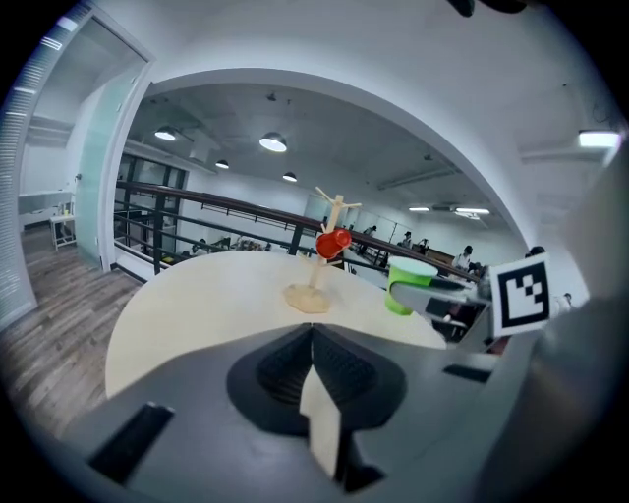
1. Point to a green cup.
(398, 273)
2. tree visible? Return a boolean.
True
3. Estimate the distance from the camera to the spot at pixel (295, 271). Report lengths in centimetres. Tell me briefly.
The depth is 67.5cm.
